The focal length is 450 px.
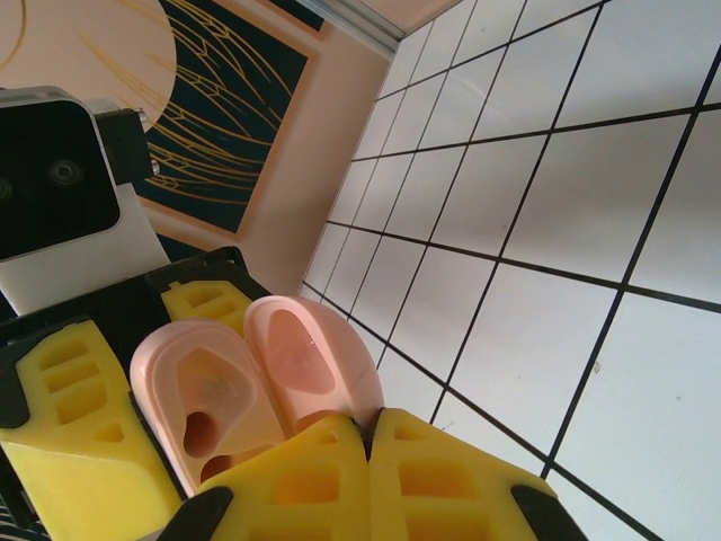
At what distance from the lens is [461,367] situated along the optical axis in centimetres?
31.8

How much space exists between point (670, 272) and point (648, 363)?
46mm

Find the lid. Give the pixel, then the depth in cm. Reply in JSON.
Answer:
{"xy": [305, 355], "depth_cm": 9.1}

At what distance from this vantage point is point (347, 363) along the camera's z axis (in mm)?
84

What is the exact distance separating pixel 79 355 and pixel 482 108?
392 mm

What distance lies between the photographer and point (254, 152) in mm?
707

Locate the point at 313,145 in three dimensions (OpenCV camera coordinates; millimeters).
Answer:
(-77, -214, 738)

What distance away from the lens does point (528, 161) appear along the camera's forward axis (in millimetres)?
329

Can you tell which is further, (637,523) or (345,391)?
(637,523)

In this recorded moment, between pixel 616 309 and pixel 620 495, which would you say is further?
pixel 616 309

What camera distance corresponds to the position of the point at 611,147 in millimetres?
269

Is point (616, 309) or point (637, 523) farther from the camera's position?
point (616, 309)

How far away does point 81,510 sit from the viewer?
0.088 meters

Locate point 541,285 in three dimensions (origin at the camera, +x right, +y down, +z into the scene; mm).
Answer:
(114, 7, 280)

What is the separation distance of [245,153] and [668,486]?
666 millimetres

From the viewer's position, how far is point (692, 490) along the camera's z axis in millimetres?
177

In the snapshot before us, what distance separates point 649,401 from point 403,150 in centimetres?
39.7

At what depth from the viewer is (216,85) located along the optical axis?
67.1cm
